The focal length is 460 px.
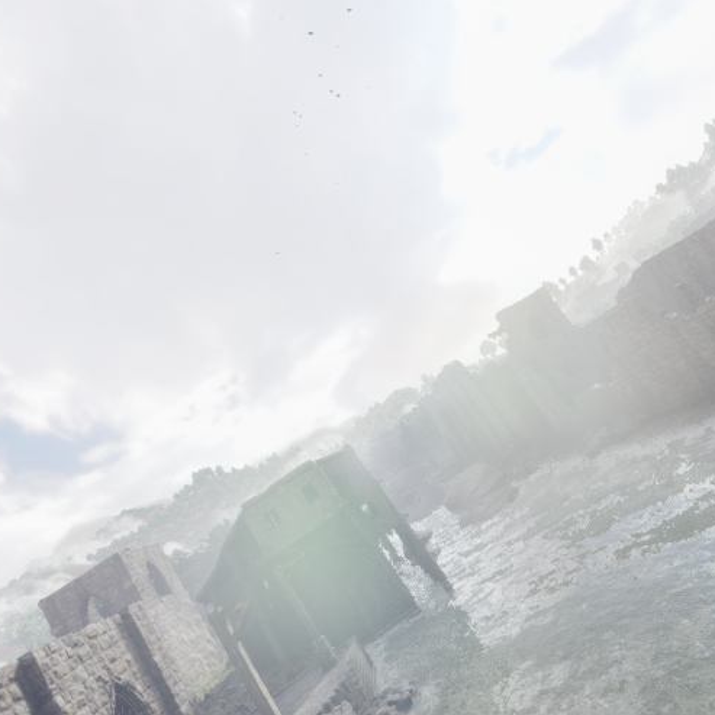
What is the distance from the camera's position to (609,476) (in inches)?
1033

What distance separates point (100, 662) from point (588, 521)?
21.3 meters

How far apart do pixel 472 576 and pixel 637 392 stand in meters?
16.2

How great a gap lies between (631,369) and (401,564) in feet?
76.5

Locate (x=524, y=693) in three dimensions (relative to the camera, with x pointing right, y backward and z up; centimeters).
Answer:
(474, -1208, -959)

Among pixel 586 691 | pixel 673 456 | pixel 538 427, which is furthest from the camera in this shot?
pixel 538 427

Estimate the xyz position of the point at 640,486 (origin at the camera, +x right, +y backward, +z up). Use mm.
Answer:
(14428, -21980, -6644)

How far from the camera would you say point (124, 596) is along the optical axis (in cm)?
3230

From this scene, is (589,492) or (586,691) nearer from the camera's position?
(586,691)

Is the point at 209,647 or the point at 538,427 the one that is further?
the point at 538,427

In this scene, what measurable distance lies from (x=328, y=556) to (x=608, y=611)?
16.1m

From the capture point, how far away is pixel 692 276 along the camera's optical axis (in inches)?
1312

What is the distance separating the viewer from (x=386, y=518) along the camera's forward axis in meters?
26.9

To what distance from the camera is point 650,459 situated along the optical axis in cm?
2398

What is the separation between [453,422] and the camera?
6923 cm

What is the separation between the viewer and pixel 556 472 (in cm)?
3497

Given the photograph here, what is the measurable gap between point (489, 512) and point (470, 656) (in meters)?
23.6

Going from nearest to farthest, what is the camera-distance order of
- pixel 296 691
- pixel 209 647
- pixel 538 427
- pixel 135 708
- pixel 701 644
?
pixel 701 644 < pixel 135 708 < pixel 296 691 < pixel 209 647 < pixel 538 427

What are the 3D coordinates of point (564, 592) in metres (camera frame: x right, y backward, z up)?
(8.00, -16.56, -9.10)

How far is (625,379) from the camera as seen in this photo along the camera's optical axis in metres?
29.4

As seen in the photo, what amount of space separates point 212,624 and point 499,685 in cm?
885

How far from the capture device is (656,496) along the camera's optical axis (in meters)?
19.6

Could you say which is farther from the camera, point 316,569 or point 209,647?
point 209,647
